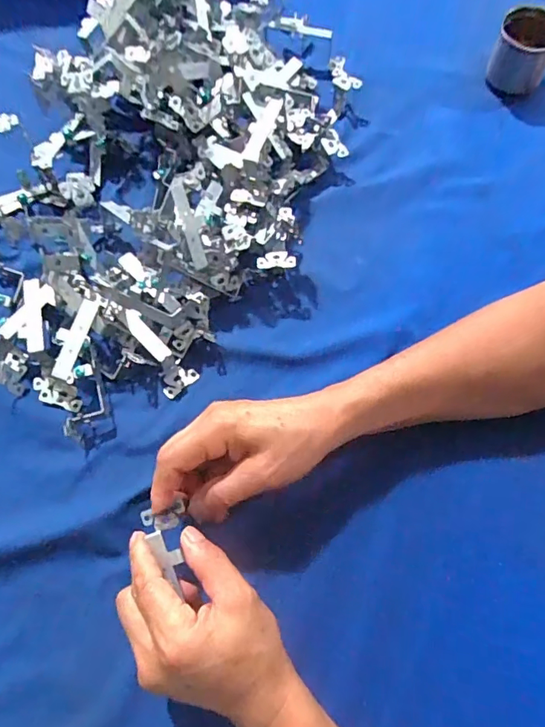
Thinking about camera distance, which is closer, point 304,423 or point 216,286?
point 304,423

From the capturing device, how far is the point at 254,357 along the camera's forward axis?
1.397ft

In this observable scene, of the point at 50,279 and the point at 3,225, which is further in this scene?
the point at 3,225

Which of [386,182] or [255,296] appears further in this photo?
[386,182]

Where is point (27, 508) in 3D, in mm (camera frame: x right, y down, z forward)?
(-192, 123, 363)

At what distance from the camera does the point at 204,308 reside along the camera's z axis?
0.42m

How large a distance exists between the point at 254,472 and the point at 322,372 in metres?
0.14

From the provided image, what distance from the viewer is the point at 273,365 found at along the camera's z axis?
42.4cm

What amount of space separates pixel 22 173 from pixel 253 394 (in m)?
0.31

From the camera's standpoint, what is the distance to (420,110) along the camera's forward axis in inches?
22.15

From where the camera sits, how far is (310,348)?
0.43 meters

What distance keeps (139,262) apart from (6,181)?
7.10 inches

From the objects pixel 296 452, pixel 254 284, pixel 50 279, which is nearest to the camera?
pixel 296 452

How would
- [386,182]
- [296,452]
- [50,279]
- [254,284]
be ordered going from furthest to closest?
[386,182]
[254,284]
[50,279]
[296,452]

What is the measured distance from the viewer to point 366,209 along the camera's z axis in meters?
0.50

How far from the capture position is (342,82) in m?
0.55

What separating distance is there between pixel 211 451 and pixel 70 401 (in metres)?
0.16

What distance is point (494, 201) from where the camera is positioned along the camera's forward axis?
1.657 feet

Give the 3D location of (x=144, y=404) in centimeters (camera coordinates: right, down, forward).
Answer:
(-10.8, 4.5, 40.8)

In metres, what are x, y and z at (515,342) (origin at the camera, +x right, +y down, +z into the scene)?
(0.184, -0.008, 0.351)

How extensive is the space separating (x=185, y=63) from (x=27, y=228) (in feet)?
0.70

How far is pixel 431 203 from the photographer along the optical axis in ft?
1.66

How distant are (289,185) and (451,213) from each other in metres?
0.16
